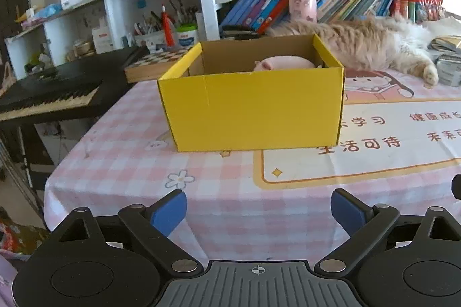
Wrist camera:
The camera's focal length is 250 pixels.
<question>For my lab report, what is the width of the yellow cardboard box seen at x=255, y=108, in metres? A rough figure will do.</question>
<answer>0.23</answer>
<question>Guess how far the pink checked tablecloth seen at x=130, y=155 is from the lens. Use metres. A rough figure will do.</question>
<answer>0.36</answer>
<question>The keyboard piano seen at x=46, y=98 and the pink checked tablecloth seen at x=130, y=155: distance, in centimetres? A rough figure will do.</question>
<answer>63</answer>
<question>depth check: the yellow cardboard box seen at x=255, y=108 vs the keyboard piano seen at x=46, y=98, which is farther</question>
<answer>keyboard piano</answer>
